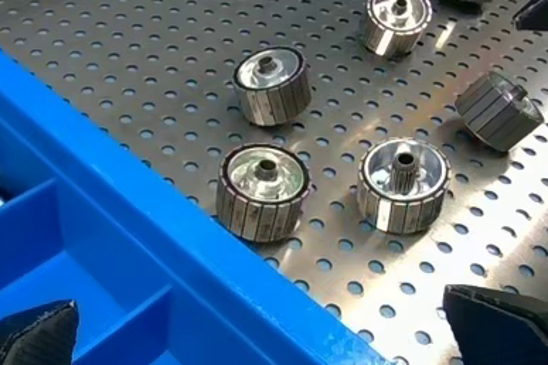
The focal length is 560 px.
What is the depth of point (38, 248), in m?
0.193
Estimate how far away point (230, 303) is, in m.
0.139
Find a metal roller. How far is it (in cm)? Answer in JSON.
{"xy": [264, 181], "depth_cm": 22.8}
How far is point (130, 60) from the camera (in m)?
0.311
